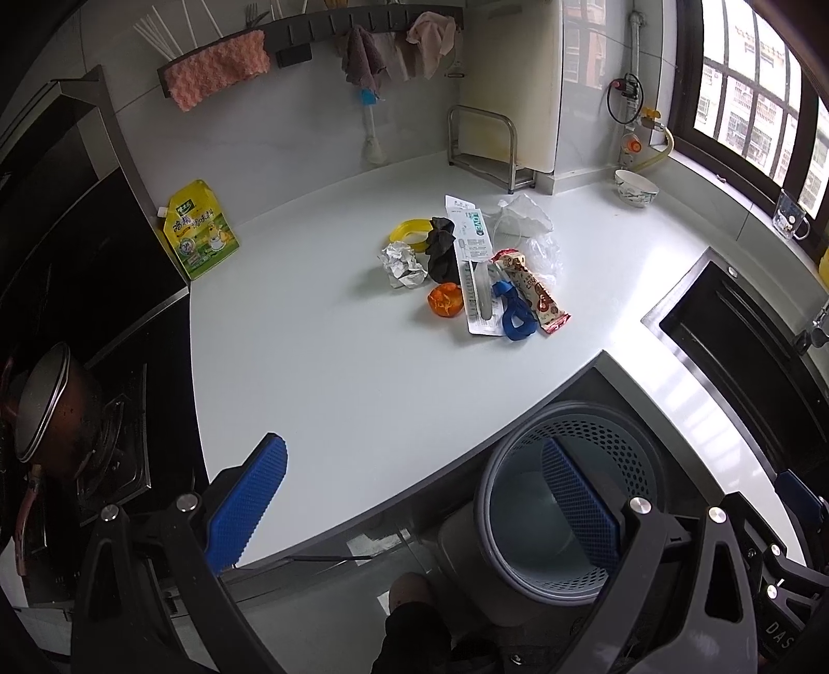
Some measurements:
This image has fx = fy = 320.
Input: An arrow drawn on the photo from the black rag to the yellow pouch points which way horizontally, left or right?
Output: Left.
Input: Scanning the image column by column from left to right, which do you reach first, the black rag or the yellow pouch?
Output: The yellow pouch.
